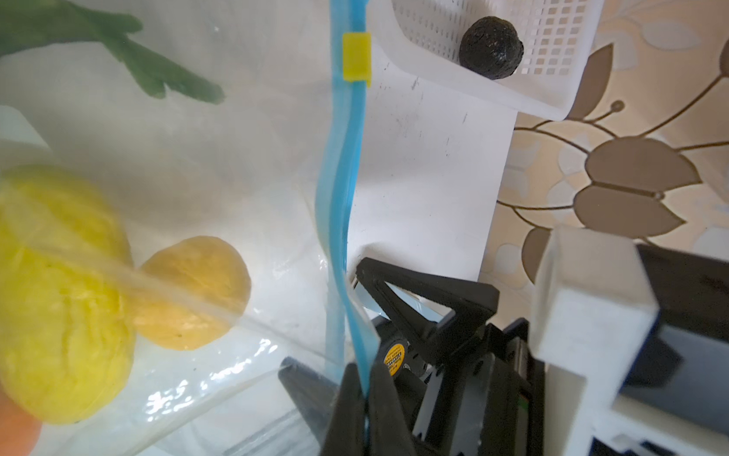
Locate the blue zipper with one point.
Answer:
[341, 170]

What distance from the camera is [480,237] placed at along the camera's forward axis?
53.7cm

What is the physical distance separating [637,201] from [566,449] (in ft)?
1.71

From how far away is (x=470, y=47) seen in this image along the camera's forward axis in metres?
0.30

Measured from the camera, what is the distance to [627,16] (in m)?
0.42

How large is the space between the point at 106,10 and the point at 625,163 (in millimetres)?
623

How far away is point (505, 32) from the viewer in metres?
0.29

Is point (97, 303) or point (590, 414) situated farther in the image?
point (97, 303)

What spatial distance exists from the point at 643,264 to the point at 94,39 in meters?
0.24

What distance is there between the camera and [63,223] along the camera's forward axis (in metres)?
0.13

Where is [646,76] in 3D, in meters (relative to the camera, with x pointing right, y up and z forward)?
(0.420, 0.212, 0.420)

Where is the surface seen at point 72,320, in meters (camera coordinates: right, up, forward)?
(-0.126, -0.037, 0.128)

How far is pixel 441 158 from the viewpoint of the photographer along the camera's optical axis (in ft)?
1.24

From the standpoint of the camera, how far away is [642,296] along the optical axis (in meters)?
0.07

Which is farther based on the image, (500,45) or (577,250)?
(500,45)

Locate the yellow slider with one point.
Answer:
(355, 56)

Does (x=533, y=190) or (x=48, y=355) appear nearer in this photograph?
(x=48, y=355)

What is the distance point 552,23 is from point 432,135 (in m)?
0.19

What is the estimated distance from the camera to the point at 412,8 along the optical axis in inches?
10.48
